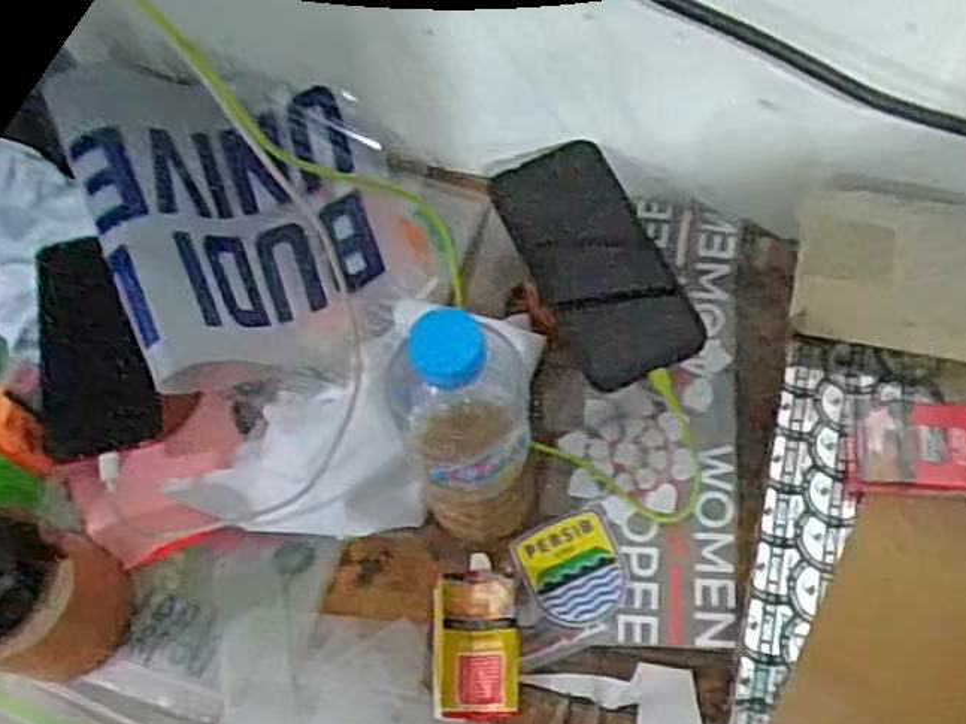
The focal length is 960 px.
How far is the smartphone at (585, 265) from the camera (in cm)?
62.7
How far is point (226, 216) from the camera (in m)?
0.57
